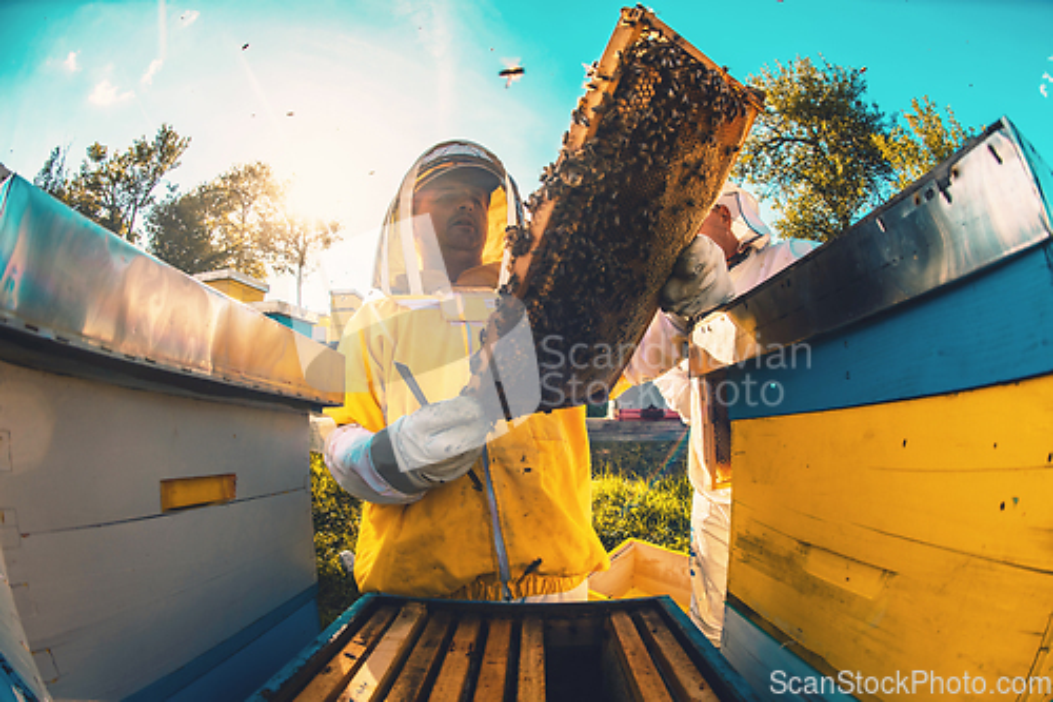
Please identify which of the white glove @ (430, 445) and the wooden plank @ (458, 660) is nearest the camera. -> The wooden plank.
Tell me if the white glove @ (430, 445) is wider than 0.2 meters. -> No.
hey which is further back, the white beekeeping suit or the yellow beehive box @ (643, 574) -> The yellow beehive box.
